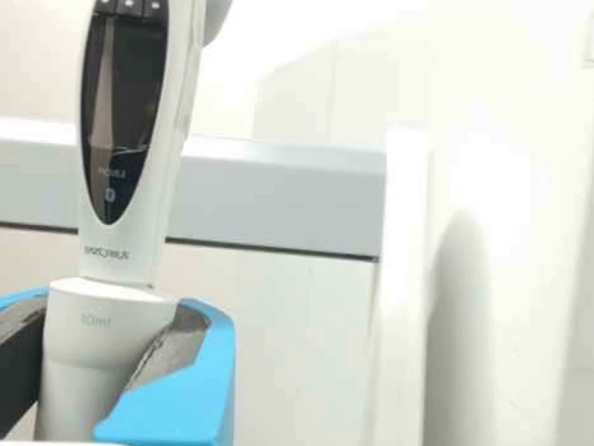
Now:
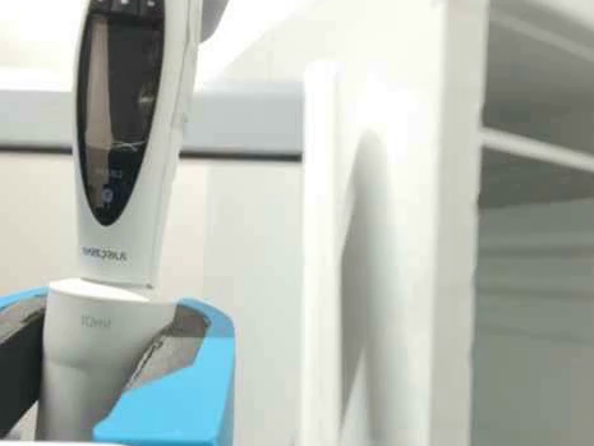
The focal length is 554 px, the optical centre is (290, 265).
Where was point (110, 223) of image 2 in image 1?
moved
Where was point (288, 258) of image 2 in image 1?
[338, 336]
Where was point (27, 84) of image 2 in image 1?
[24, 138]
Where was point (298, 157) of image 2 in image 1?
[371, 257]
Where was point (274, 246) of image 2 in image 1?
[320, 312]
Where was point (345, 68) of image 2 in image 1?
[435, 119]
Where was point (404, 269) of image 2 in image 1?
[501, 416]
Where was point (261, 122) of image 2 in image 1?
[326, 207]
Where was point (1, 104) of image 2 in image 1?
out of view
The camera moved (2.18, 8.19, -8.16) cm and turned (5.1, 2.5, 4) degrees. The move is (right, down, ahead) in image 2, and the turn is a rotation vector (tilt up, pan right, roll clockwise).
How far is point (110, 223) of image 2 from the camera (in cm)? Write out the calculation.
In image 1: it moved, so can't triangulate
Depth ≈ 11.6 cm
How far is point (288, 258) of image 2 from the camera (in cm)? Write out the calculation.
In image 1: (338, 336)
Lens distortion: small
With the camera's turn undone = (338, 336) rotated by (-5.1, -2.5, -4) degrees = (321, 384)
Parallax in y = 384 - 258 = 126 px
Pixels from centre = 384 - 265 = 119 px
Depth = (focal length · move down - pixels from centre · move ahead) / parallax = (554 · 8.19 - 119 · (-8.16)) / 126 = (4537.26 - (-971.04)) / 126 = 5508.3 / 126 = 43.7 cm
